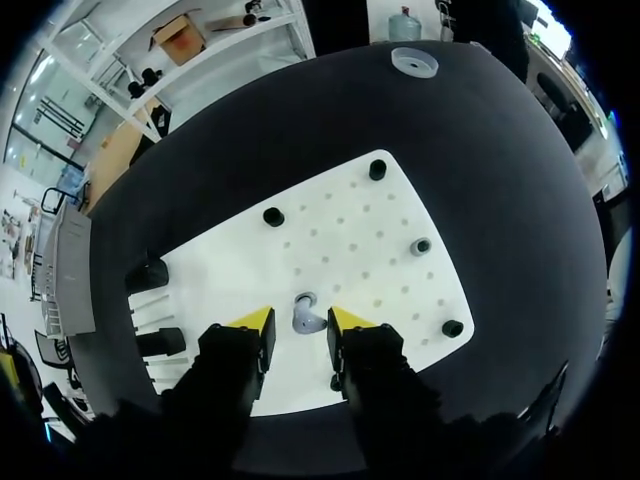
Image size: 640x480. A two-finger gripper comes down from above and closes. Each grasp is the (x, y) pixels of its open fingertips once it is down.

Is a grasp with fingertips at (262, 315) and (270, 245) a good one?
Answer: No

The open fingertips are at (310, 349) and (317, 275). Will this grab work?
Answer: Yes

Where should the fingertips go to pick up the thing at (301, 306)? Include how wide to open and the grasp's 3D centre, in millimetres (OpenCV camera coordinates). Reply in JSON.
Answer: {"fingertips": [[287, 328], [331, 294]], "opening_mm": 36, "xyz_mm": [1, 48, 124]}

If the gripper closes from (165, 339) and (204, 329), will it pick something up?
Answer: Yes

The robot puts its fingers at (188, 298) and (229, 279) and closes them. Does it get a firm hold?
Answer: No

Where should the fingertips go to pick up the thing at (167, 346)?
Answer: [[172, 310], [196, 366]]

